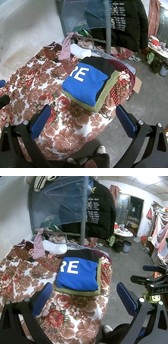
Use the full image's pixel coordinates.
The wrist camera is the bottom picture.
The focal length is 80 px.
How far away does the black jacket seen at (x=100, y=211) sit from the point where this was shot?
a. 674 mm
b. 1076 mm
a
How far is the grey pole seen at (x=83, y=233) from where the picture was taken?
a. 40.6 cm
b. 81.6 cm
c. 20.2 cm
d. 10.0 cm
b
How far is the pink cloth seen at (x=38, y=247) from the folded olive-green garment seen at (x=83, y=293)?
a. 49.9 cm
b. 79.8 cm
b
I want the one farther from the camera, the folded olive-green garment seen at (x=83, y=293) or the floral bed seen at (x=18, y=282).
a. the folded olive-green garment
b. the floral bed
b
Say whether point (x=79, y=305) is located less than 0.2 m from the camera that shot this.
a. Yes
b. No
b
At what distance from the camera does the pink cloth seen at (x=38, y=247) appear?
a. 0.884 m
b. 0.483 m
a
